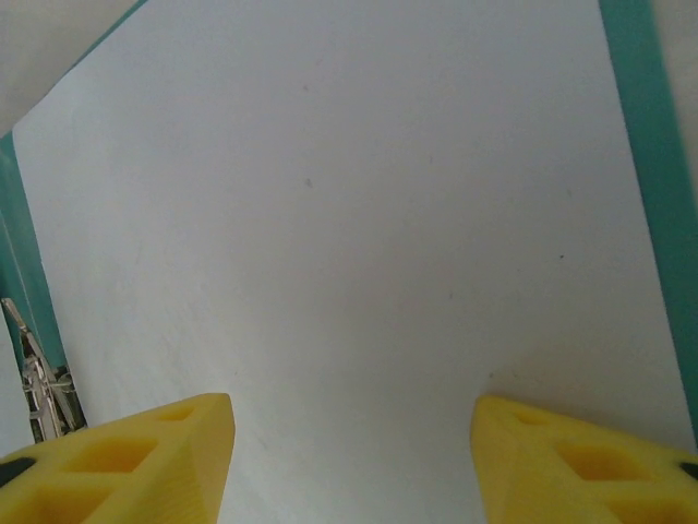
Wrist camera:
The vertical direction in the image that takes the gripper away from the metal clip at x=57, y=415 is up.
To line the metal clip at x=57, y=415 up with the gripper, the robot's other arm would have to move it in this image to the right.
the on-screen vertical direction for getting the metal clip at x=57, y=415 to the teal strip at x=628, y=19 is up
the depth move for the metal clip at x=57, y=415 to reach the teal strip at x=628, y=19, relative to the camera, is closer
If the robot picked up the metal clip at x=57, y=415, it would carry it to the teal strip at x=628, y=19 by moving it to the right in the frame.
